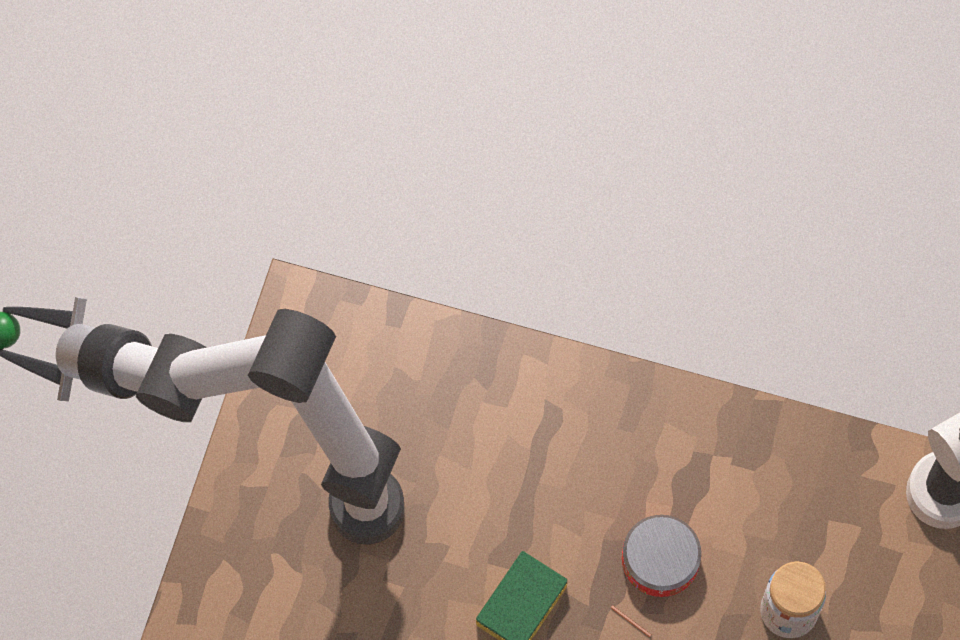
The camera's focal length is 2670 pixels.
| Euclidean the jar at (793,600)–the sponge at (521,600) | 1.0 ft |
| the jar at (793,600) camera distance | 9.2 ft |
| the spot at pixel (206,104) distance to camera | 13.3 ft |
